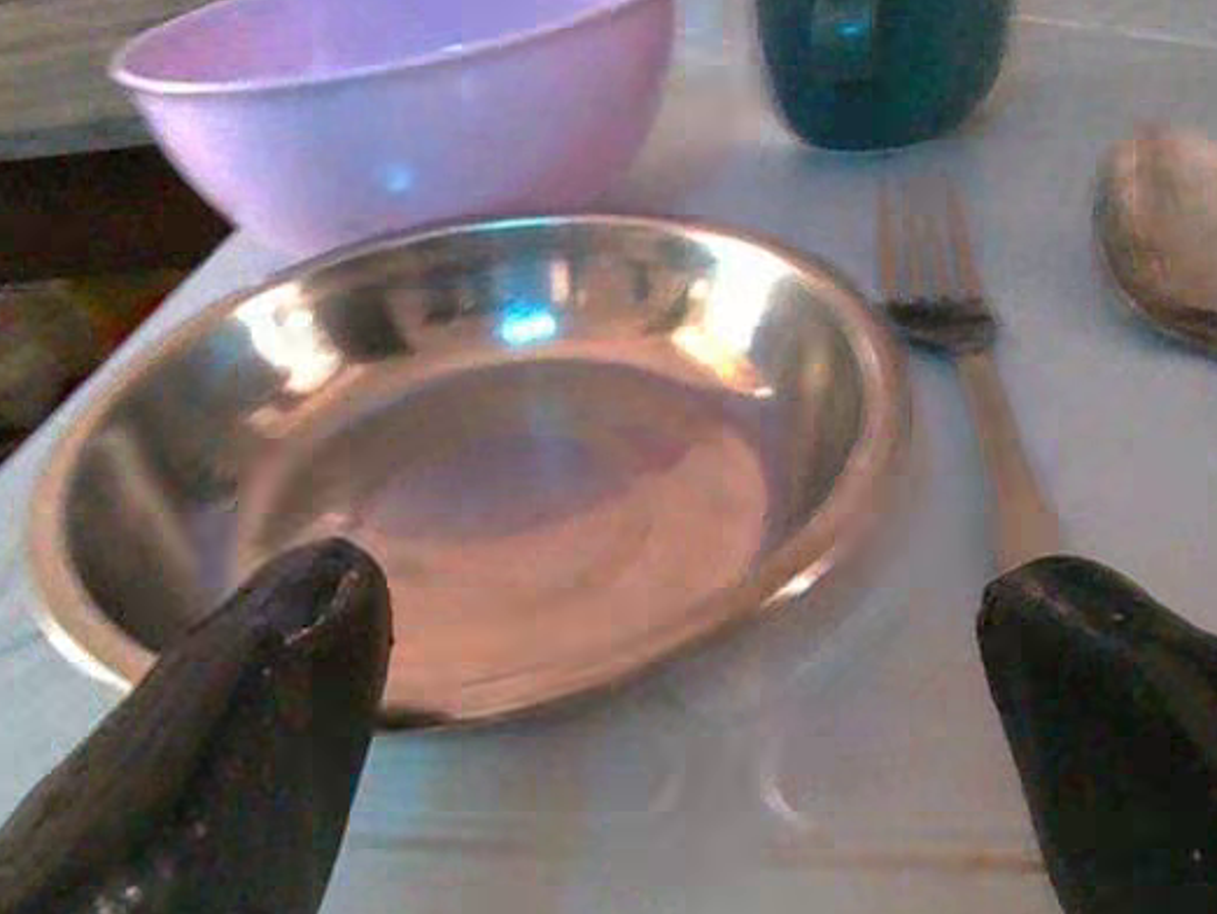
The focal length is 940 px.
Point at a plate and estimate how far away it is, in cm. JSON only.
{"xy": [474, 446], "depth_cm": 20.3}
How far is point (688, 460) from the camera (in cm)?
18.7
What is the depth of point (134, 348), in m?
0.254
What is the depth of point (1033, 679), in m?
0.089
